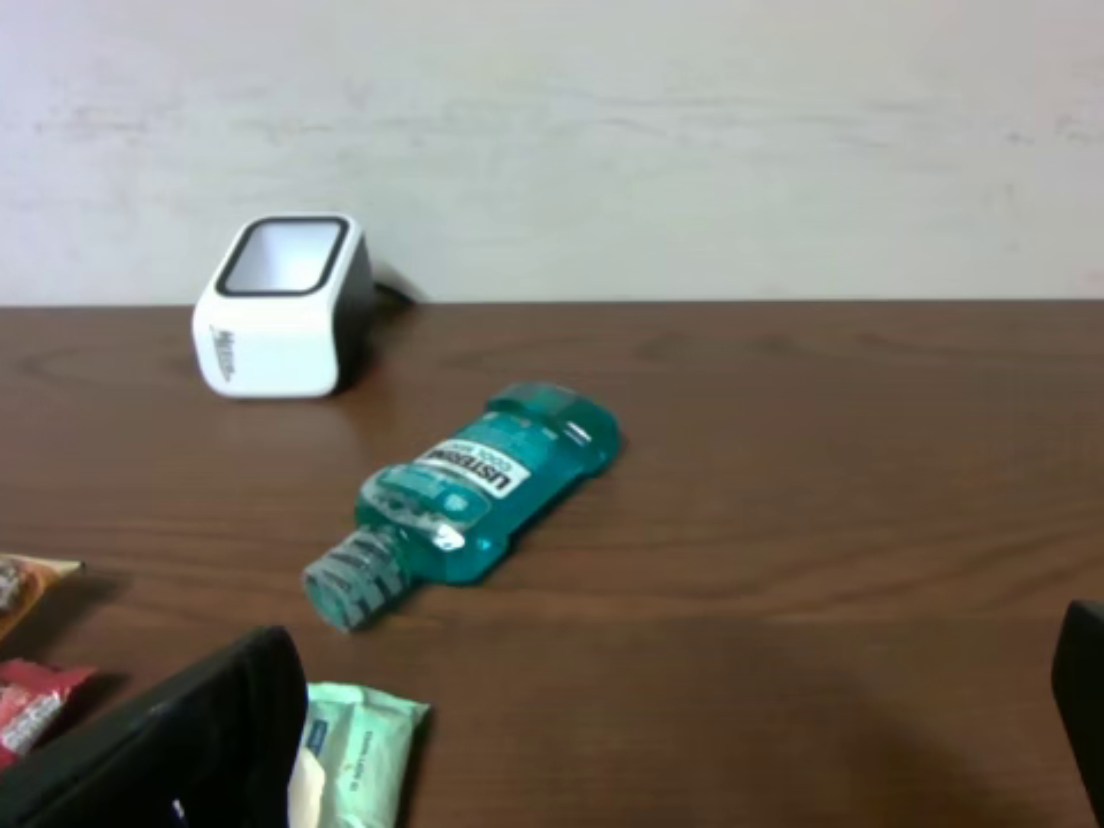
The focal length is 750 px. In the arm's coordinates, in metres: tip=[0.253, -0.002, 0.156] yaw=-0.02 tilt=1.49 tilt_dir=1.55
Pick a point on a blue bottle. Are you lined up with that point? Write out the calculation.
Blue bottle: at (445, 504)
Spot straight below the gripper: below the image
Offset right in the image ≈ -0.099 m
Offset up in the image ≈ 0.204 m
Image right, in the arm's axes = (cos(yaw), sin(yaw)) = (cos(-0.02), sin(-0.02)) = (1.000, -0.020)
Image up, in the arm's axes = (-sin(yaw), cos(yaw)) = (0.020, 1.000)
Move = offset right * image right + offset up * image up = -0.099 * (1.000, -0.020) + 0.204 * (0.020, 1.000) = (-0.095, 0.206) m
New position = tip + move = (0.253, -0.002) + (-0.095, 0.206) = (0.158, 0.204) m
Distance to move = sqrt((-0.095)^2 + 0.206^2) = 0.227 m
Lined up (within 0.02 m)? 0.227 >= 0.02, so no
